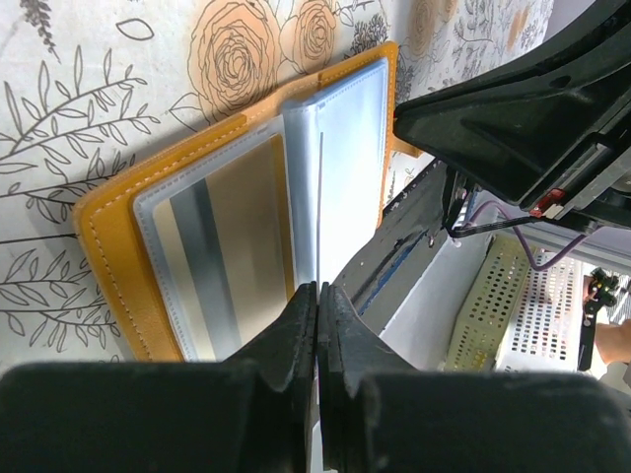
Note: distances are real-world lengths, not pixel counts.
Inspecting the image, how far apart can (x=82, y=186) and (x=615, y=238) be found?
82.1 cm

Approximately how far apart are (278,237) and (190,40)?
0.07 m

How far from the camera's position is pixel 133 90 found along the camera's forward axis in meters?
0.10

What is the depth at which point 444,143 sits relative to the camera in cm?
22.4

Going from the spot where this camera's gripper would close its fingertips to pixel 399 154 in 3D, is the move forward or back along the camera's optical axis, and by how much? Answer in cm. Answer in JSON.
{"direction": "forward", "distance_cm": 11.7}

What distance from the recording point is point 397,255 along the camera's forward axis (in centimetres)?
33.3

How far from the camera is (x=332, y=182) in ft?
0.57

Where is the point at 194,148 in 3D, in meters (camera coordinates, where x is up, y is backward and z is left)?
(0.024, -0.115, 0.032)

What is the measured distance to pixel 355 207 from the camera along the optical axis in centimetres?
20.2

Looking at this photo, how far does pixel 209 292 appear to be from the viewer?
0.433 ft

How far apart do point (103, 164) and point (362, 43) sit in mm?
128

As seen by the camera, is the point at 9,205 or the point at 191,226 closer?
the point at 9,205

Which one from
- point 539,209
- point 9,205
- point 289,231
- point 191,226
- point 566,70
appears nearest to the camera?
point 9,205

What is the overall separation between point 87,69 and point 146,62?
0.01 metres

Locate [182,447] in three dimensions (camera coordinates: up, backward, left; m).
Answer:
(-0.015, -0.029, 0.009)

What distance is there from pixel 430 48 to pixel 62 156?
0.736ft

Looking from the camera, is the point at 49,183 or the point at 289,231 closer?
the point at 49,183

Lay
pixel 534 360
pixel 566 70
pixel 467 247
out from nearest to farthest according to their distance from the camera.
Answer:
pixel 566 70 → pixel 467 247 → pixel 534 360

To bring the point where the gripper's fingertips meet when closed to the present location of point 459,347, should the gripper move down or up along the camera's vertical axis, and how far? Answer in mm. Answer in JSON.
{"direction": "down", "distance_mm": 189}

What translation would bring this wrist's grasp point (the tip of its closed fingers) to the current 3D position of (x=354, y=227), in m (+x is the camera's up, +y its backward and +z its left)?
(0.025, -0.058, -0.017)

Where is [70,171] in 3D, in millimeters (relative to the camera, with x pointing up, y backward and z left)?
(15, -96, 55)

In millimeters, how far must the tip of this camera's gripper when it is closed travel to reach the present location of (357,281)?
128

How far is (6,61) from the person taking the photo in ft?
0.26

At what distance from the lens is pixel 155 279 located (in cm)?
11.2

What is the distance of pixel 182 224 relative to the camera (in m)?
0.11

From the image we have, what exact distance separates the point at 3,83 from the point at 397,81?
0.621 feet

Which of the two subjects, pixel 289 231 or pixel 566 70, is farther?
pixel 566 70
